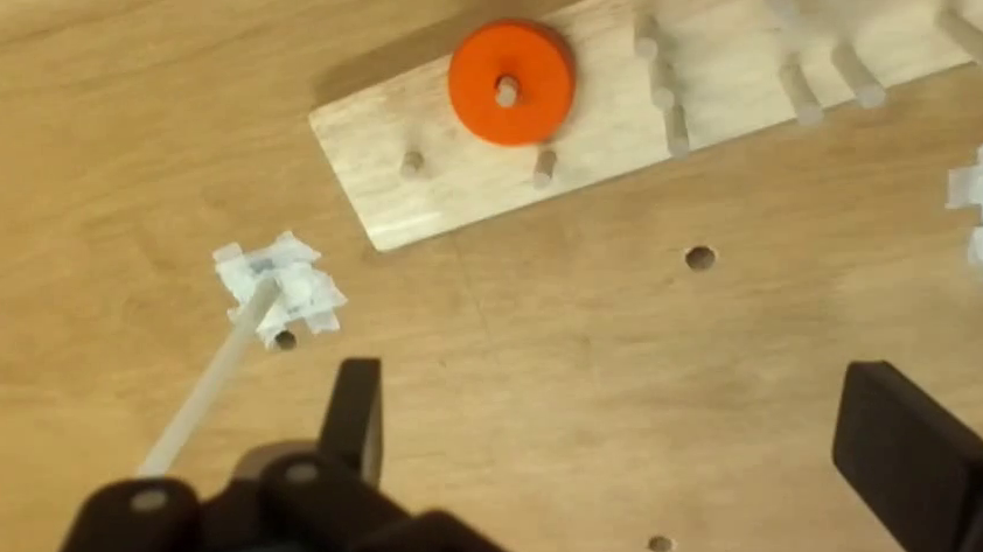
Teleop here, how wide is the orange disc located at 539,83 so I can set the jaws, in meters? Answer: The orange disc located at 539,83: about 0.036 m.
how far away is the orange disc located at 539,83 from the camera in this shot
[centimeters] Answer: 24.4 cm or so.
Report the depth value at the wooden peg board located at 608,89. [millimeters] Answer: The camera is 257 mm from the wooden peg board located at 608,89.
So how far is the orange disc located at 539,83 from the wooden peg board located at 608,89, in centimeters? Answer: I'd say 2.5 cm.
